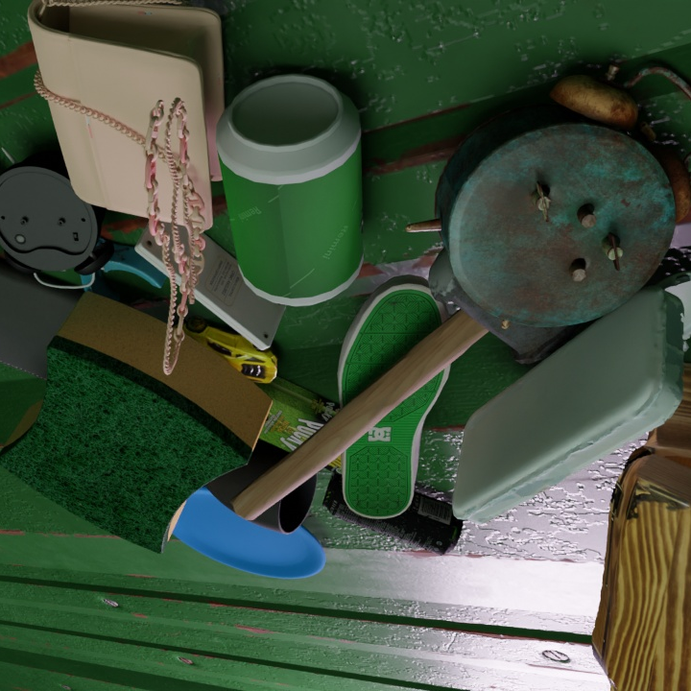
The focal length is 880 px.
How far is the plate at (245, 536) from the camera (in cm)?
110.3
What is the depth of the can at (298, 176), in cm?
57.2
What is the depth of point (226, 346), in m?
0.783
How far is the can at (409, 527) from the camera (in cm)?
90.0
